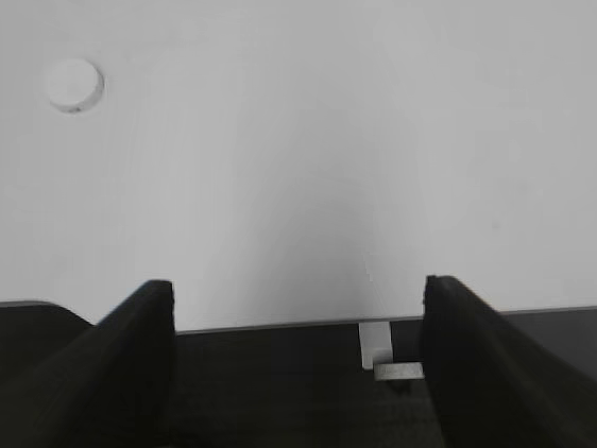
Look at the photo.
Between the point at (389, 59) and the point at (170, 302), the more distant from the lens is the point at (389, 59).
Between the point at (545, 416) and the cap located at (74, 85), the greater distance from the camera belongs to the cap located at (74, 85).
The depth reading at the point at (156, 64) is 14.6 inches.
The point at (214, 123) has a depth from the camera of 14.1 inches.
